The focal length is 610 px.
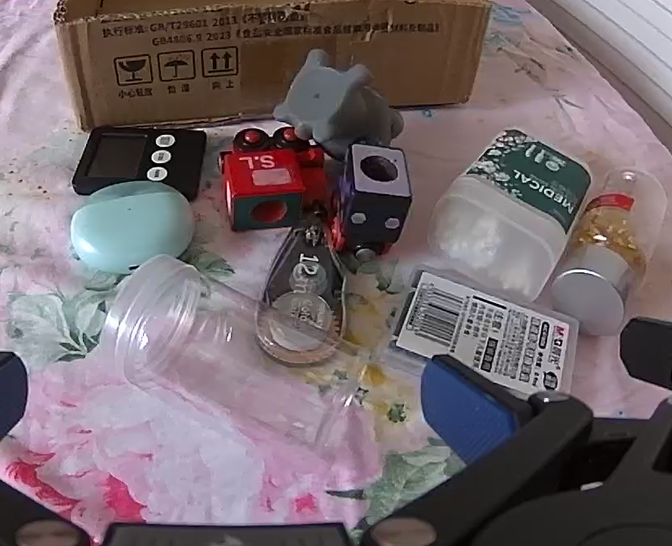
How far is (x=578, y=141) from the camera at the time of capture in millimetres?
383

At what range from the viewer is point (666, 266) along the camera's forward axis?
0.321 metres

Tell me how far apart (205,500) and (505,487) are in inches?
6.63

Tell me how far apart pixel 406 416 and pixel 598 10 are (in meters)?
0.527

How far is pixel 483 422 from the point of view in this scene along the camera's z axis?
4.49 inches

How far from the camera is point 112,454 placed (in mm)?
221

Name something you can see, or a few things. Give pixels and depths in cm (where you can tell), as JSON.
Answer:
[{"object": "black timer", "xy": [140, 162], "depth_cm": 31.2}, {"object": "correction tape", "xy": [302, 304], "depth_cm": 26.5}, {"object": "grey elephant toy", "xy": [343, 105], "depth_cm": 27.9}, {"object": "mint case", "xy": [132, 231], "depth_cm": 26.7}, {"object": "clear jar", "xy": [225, 348]}, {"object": "empty cardboard box", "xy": [274, 52], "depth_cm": 32.0}]

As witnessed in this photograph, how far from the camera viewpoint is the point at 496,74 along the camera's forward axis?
0.425 meters

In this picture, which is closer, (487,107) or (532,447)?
(532,447)

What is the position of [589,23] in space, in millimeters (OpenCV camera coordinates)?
(290, -261, 586)

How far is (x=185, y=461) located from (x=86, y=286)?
98 millimetres

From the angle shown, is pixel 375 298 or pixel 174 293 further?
pixel 375 298

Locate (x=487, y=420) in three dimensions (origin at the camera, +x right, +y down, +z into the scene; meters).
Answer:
(0.030, 0.029, 0.113)

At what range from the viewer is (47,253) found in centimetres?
27.6

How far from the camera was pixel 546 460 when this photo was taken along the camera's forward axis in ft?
0.267

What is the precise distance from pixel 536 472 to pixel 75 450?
196 mm

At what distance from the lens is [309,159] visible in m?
0.304

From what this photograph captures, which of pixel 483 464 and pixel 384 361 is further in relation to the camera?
pixel 384 361
